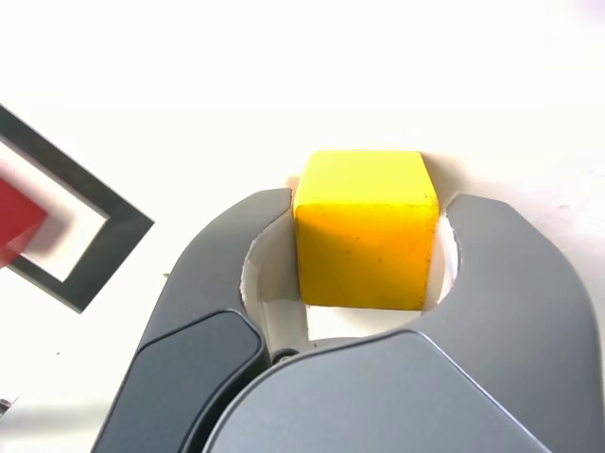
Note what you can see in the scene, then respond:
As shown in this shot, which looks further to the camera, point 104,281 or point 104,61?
point 104,281

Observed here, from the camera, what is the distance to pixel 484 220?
0.087m

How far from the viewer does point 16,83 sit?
14.5cm

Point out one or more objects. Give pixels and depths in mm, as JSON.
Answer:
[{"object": "yellow cube", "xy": [367, 255], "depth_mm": 103}]

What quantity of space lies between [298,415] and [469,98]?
4.38 inches

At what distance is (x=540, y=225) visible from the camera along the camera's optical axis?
0.139 m

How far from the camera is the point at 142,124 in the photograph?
145 millimetres

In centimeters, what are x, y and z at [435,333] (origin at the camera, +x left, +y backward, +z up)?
(-2.3, -6.2, -1.8)

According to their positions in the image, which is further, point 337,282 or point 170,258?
point 170,258

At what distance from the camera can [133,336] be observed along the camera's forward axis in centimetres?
22.1

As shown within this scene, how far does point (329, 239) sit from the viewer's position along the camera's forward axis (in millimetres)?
102

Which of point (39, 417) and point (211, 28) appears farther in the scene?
point (39, 417)

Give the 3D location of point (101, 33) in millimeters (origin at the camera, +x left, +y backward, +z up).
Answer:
(70, -128, 68)

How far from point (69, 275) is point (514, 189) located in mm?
220

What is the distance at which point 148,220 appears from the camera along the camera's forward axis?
17.0 centimetres

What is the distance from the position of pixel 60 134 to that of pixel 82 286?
91mm

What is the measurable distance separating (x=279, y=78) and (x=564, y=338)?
109mm

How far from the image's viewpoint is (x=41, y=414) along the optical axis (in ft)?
0.992
